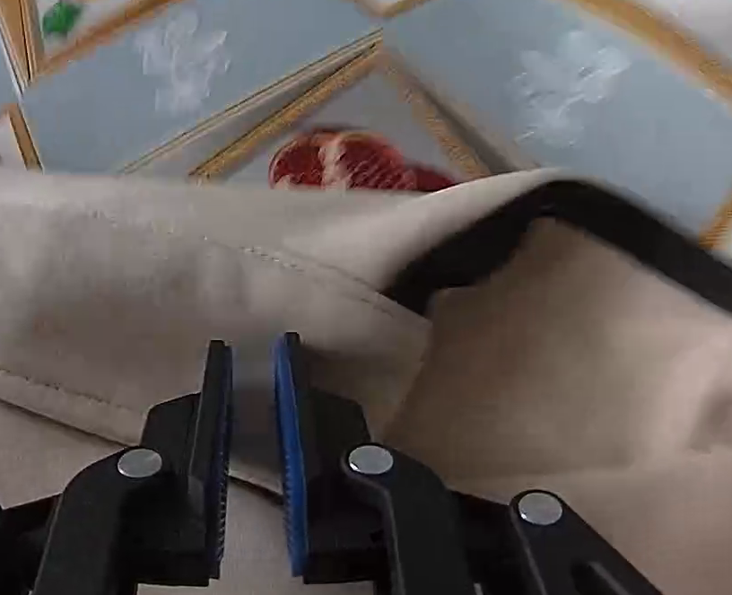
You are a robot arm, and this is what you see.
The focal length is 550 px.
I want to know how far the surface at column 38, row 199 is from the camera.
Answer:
It's about 13.5 cm away.
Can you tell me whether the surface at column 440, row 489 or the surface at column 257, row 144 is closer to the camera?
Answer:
The surface at column 440, row 489 is closer to the camera.
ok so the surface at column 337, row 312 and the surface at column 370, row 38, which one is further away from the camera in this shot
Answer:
Looks like the surface at column 370, row 38.
